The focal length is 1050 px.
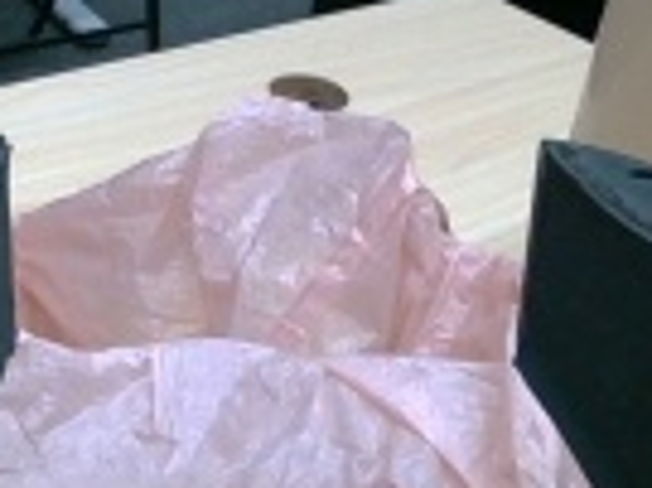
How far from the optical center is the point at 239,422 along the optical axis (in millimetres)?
129

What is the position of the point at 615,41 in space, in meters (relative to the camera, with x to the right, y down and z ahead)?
(0.064, -0.046, 0.241)

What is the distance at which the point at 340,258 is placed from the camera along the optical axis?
21.5 centimetres

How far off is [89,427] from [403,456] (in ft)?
0.125

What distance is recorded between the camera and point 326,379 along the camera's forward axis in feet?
0.444

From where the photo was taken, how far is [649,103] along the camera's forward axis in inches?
9.25

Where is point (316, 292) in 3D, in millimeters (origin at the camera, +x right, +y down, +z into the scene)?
(-3, 9, 213)

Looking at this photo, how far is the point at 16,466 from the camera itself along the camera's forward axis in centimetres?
12.1

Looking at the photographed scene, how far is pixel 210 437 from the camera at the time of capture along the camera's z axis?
127mm

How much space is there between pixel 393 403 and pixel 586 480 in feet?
0.076

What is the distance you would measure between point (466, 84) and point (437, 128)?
0.072m

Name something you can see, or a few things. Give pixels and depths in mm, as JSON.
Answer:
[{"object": "pink bag", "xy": [297, 408], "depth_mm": 131}]

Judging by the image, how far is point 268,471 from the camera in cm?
12.1

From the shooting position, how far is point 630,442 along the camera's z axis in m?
0.090

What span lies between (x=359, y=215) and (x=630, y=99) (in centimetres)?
6.9
